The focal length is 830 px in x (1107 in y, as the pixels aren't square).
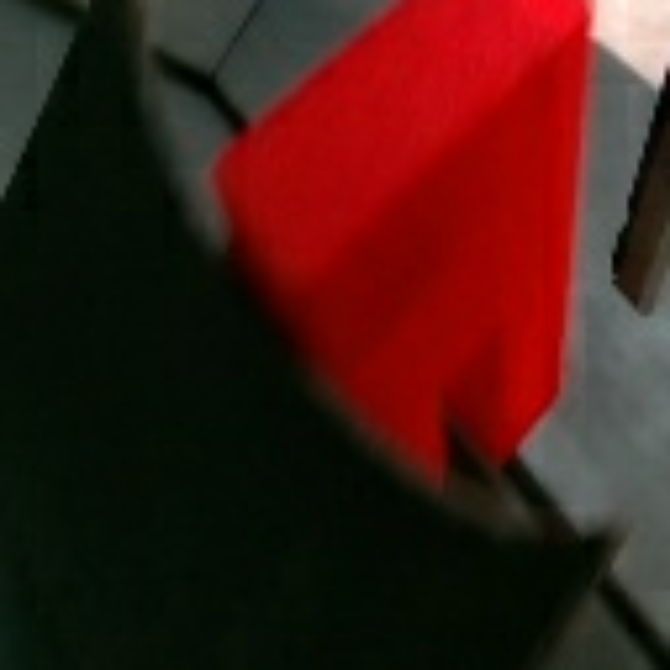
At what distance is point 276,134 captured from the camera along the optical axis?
12.8 cm

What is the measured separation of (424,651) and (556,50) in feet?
0.236

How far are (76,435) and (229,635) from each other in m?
0.042

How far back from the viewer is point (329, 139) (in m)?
0.126

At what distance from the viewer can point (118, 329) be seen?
0.472 ft

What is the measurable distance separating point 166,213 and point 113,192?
1.4cm

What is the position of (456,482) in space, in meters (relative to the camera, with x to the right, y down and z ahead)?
(0.030, 0.027, 0.206)

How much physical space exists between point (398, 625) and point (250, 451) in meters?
0.030

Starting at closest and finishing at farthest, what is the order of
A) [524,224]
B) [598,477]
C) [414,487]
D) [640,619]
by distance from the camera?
[414,487] → [524,224] → [640,619] → [598,477]

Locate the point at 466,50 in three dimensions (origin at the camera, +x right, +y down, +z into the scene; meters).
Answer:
(0.021, -0.034, 0.129)

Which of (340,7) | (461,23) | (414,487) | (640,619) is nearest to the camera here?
(414,487)

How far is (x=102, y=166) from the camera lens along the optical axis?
0.150 m

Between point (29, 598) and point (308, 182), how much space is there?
7.5cm

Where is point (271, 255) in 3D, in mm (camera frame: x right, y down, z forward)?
(-9, -9, 120)

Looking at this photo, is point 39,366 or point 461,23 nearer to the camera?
point 461,23

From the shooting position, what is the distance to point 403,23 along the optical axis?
0.133 m

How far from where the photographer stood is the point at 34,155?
16.2cm

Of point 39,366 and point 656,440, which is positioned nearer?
point 39,366

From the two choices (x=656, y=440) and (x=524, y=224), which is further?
(x=656, y=440)

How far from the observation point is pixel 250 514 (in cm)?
12.4

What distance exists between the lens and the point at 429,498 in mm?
107

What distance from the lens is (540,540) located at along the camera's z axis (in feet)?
0.321

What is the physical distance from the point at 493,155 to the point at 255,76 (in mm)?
346
